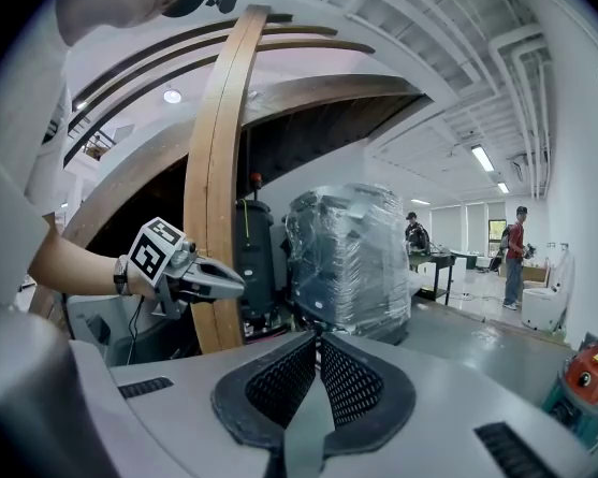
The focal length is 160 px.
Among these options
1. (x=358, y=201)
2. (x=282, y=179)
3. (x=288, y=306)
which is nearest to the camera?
(x=358, y=201)

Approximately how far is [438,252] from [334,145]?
207.0 cm

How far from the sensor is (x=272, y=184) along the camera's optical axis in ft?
6.266

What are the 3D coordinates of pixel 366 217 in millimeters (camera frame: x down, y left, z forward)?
(-110, -331, 756)

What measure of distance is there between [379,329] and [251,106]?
1.362m

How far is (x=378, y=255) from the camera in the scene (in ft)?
2.607

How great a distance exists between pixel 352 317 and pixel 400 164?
12.679 feet

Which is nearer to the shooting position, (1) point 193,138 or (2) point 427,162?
(1) point 193,138

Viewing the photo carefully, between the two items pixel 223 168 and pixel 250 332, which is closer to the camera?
pixel 223 168

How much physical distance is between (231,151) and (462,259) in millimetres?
5162

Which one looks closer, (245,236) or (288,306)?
(245,236)

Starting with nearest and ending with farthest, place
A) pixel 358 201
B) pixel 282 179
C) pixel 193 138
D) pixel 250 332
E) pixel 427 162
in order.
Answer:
pixel 193 138 < pixel 358 201 < pixel 250 332 < pixel 282 179 < pixel 427 162

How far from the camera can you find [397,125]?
1.799 m

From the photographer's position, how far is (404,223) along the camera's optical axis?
976 millimetres

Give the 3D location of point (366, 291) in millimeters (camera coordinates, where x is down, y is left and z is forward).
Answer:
(271, -347, 762)

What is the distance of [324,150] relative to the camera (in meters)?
1.978

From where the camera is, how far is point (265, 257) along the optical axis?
1.151m

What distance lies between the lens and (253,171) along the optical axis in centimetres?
118.5

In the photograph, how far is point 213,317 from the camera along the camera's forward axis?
0.473 m

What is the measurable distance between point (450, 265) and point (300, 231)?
7.021 ft

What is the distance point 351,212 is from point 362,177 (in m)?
1.991

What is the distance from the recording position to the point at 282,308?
158.3 centimetres

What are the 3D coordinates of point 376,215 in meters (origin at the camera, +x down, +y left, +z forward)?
(-0.128, -0.397, 0.780)
